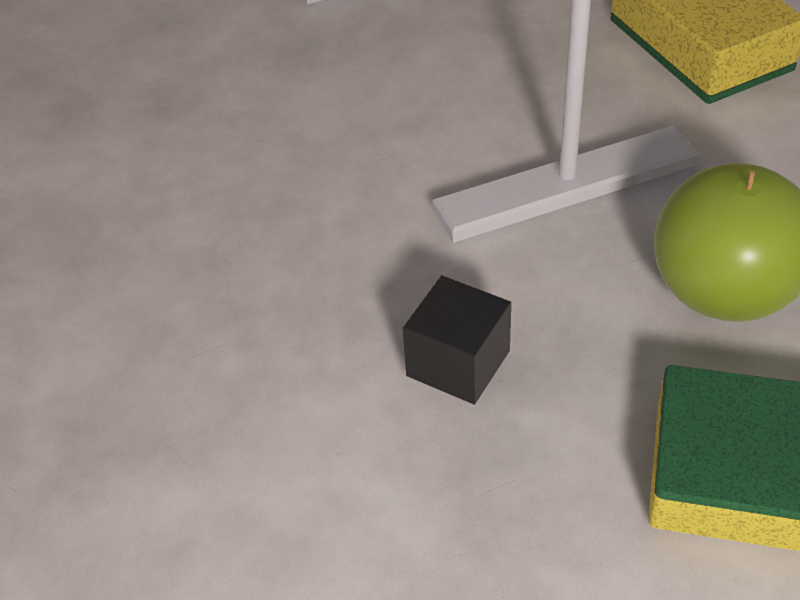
<question>Does the surface at column 397, row 29 appear closer to the camera than the cube at pixel column 457, row 339 in this picture?
(A) Yes
(B) No</question>
<answer>(B) No</answer>
<question>Range to the surface at column 785, row 462?
(A) 907 mm
(B) 287 mm
(C) 161 mm
(D) 510 mm</question>
<answer>(D) 510 mm</answer>
<question>depth of the surface at column 649, row 243 relative to the surface at column 271, row 502, how much more
(A) 102 mm
(B) 25 mm
(C) 50 mm</question>
<answer>(A) 102 mm</answer>
<question>Can you tell me whether the surface at column 685, row 465 or the surface at column 354, row 351 is closer to the camera?
(A) the surface at column 354, row 351
(B) the surface at column 685, row 465</question>
<answer>(B) the surface at column 685, row 465</answer>
<question>The surface at column 649, row 243 is how far from the cube at pixel column 457, row 339?
(A) 89 mm
(B) 155 mm</question>
<answer>(B) 155 mm</answer>
<question>Tell me how far into the scene the surface at column 753, row 51 sits, measured from the camera.
(A) 712 mm
(B) 492 mm</question>
<answer>(A) 712 mm</answer>
